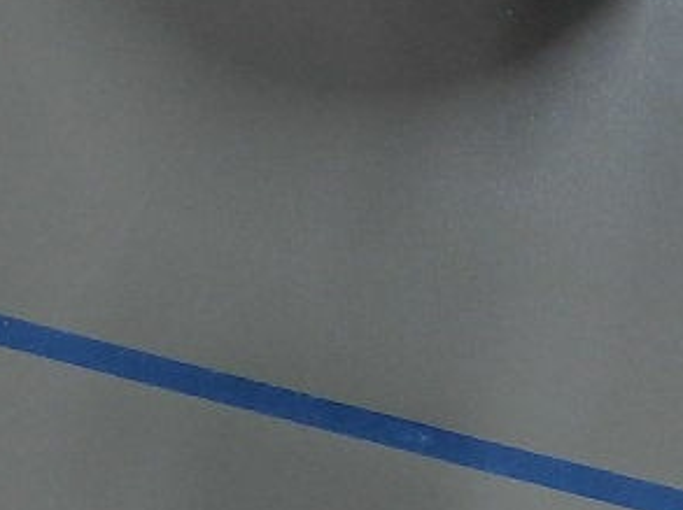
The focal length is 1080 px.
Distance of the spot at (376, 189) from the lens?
362 millimeters

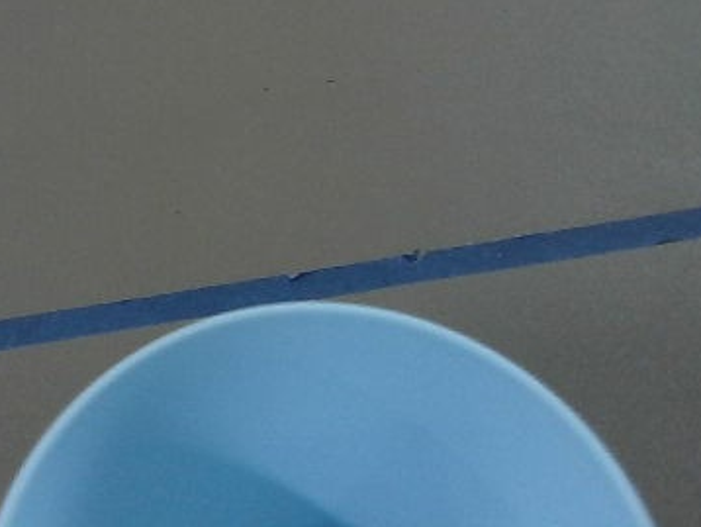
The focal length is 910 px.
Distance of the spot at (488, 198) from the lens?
257 millimeters

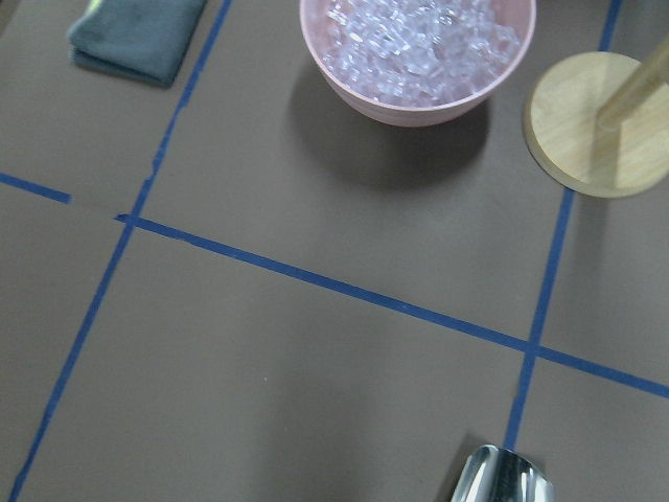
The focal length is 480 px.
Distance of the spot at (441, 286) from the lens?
452 millimeters

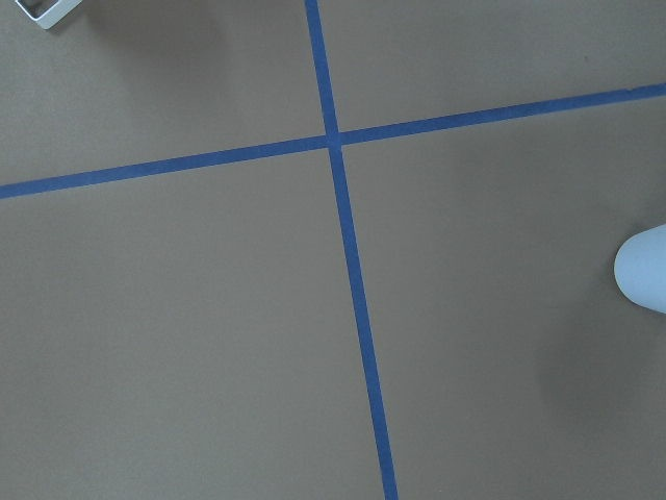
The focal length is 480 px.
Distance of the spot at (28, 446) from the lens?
363 millimeters

